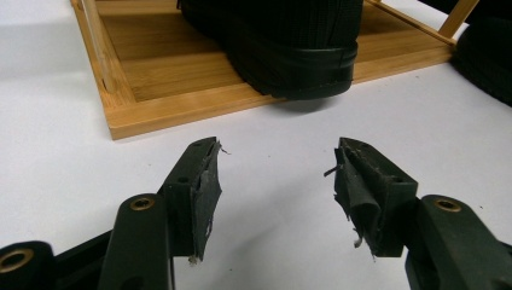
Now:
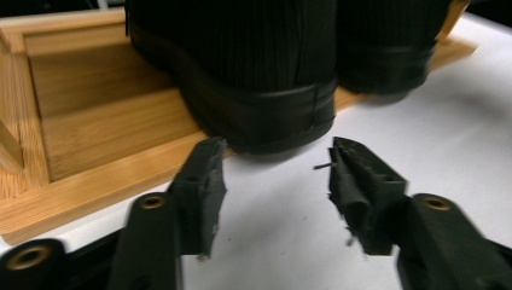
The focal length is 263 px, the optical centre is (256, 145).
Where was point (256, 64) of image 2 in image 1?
[301, 26]
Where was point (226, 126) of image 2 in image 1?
[270, 75]
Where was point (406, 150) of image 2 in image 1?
[406, 117]
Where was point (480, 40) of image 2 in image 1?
hidden
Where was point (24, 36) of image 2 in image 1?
[94, 0]
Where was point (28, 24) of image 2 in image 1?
out of view
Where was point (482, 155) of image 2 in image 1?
[468, 128]
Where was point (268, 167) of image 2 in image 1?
[297, 115]
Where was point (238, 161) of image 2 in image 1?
[273, 108]
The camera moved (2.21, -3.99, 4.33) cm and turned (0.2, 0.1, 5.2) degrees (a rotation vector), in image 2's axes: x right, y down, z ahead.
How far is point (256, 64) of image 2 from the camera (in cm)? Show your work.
In image 1: (301, 26)
Lens distortion: small
With the camera's turn undone = (301, 26) rotated by (-0.2, -0.1, -5.2) degrees = (290, 24)
Disparity in y = 24 − 64 = -40 px
Pixels from centre = 24 − 145 = -121 px
Depth = (focal length × move down − pixels from centre × move ahead) / disparity = (263 × (-3.99) − (-121) × 4.33) / (-40) = (-1049.37 − (-523.93)) / (-40) = -525.44 / (-40) = 13.1 cm
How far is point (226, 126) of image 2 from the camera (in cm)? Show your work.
In image 1: (270, 75)
Lens distortion: small
With the camera's turn undone = (270, 75) rotated by (-0.2, -0.1, -5.2) degrees = (263, 75)
Disparity in y = 75 − 126 = -51 px
Pixels from centre = 75 − 145 = -70 px
Depth = (focal length × move down − pixels from centre × move ahead) / disparity = (263 × (-3.99) − (-70) × 4.33) / (-51) = (-1049.37 − (-303.1)) / (-51) = -746.27 / (-51) = 14.6 cm
